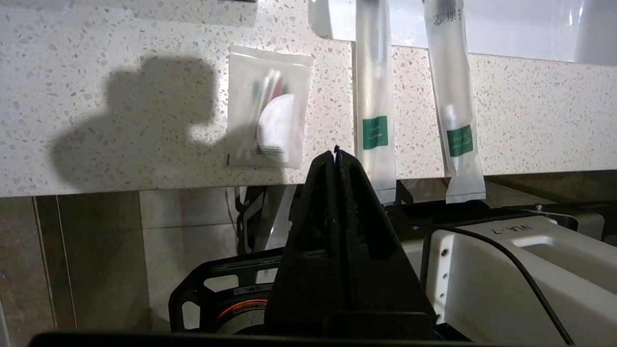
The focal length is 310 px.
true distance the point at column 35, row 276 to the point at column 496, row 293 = 25.9 inches
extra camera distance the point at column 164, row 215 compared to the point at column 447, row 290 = 29.0 inches
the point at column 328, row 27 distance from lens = 10.6 inches
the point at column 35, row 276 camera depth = 19.4 inches
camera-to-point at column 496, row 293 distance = 13.6 inches
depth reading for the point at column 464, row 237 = 15.2 inches
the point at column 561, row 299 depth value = 11.2 inches
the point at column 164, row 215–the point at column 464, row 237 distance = 41.4 inches
